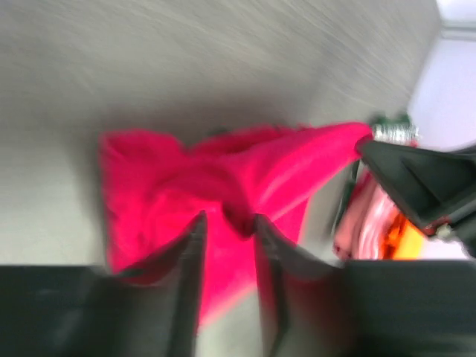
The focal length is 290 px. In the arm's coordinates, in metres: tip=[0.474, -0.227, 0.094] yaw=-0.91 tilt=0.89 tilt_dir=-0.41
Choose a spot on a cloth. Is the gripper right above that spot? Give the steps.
Cloth: at (265, 170)
Going straight down, the gripper lands at: (197, 197)
Offset right in the picture ~ 0.039 m
Offset up in the picture ~ 0.008 m
Picture right, in the arm's axes = (cos(yaw), sin(yaw)) = (cos(-0.91), sin(-0.91)) = (0.614, -0.790)
Picture up, in the arm's axes = (-sin(yaw), cos(yaw)) = (0.790, 0.614)
Move = offset right * picture right + offset up * picture up = 0.039 * (0.614, -0.790) + 0.008 * (0.790, 0.614) = (0.030, -0.026) m
Target = tip + move = (0.474, -0.227) + (0.030, -0.026) = (0.504, -0.253) m
Length of the move = sqrt(0.030**2 + (-0.026)**2) = 0.040 m
Lined up (within 0.02 m)? 0.040 >= 0.02, so no
